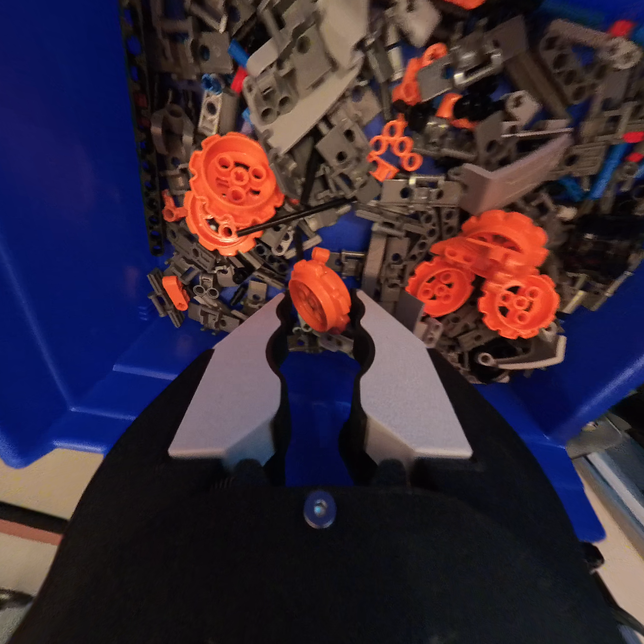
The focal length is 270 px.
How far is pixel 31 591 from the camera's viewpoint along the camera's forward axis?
1318 mm

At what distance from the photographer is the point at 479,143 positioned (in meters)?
0.115

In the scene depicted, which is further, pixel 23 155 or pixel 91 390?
pixel 91 390

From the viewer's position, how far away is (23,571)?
3.783 feet

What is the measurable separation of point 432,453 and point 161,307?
162 millimetres

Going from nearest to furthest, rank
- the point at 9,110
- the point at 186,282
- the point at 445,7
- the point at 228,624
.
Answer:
the point at 228,624 < the point at 9,110 < the point at 445,7 < the point at 186,282

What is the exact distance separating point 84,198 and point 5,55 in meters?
0.041

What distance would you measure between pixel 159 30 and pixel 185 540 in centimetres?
16.2

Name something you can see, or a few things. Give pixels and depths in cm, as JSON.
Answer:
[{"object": "orange wheel", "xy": [319, 301], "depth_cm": 12.0}, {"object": "blue bin", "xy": [69, 313], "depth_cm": 11.2}]

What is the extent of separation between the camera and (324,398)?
0.533 feet

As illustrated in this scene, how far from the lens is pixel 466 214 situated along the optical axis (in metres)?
0.143

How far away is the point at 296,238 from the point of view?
148 mm

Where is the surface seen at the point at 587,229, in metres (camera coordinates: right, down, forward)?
(0.133, -0.047, 0.136)

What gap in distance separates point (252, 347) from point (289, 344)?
3.41 inches

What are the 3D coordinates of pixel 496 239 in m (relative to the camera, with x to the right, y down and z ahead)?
(0.086, -0.041, 0.133)

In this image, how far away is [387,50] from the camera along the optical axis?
108 millimetres

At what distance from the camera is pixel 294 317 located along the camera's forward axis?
172 millimetres

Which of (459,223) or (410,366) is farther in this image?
(459,223)
